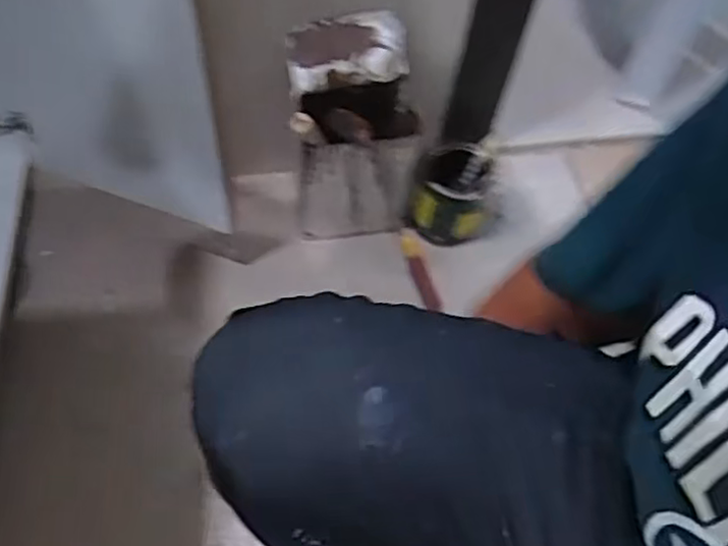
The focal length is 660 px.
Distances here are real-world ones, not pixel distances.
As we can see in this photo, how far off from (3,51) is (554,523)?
81.4 cm

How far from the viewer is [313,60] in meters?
0.871

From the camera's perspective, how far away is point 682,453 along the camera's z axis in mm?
341

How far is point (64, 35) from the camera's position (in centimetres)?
76.6

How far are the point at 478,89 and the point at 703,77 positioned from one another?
0.443m

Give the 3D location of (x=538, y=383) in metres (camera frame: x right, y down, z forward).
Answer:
(0.100, 0.065, 0.437)

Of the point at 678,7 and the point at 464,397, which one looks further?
the point at 678,7

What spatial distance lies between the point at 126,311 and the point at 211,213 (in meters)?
0.217

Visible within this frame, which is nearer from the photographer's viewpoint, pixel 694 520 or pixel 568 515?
pixel 694 520

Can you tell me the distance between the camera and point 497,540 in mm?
409

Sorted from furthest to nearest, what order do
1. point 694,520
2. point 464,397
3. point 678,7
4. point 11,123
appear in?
point 678,7 → point 11,123 → point 464,397 → point 694,520

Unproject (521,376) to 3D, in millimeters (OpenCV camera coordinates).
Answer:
(89, 60, 430)

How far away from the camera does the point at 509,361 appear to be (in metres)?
0.434

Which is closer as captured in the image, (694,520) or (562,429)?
(694,520)

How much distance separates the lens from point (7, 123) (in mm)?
879

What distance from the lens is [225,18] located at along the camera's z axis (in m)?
0.797

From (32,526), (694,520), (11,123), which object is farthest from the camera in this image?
(11,123)

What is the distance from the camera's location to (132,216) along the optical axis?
1.023 m

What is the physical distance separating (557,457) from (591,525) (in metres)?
0.044

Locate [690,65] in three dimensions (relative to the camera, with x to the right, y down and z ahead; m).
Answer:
(0.524, -0.350, 1.193)

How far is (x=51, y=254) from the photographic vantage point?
976mm

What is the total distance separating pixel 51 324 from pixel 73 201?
0.212m

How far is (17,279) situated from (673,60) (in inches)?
44.21
